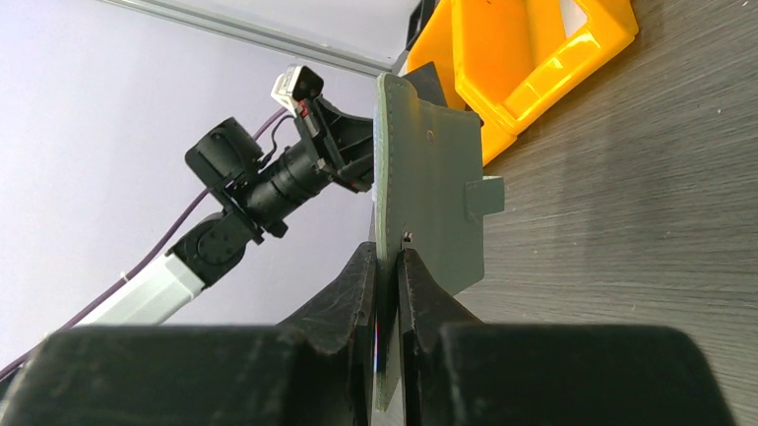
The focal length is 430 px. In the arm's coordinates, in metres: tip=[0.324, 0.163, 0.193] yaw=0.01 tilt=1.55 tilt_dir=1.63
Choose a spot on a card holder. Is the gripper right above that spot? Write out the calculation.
Card holder: at (424, 188)
Spot straight below the gripper: (735, 325)
Offset right in the image ≈ 0.011 m (measured in the arm's xy plane; from this camera angle, the point appears left of the landing spot)
Offset up in the image ≈ 0.025 m
Image right, in the arm's axes = (cos(yaw), sin(yaw)) = (cos(0.01), sin(0.01)) = (1.000, 0.010)
Image up, in the arm's axes = (-sin(yaw), cos(yaw)) = (-0.010, 1.000)
Move = offset right × image right + offset up × image up = 0.011 × (1.000, 0.010) + 0.025 × (-0.010, 1.000) = (0.011, 0.025) m
New position = tip + move = (0.324, 0.163) + (0.011, 0.025) = (0.335, 0.188) m
Distance to move = √(0.011² + 0.025²) = 0.027 m
Lined up (within 0.02 m)? 0.027 ≥ 0.02, so no
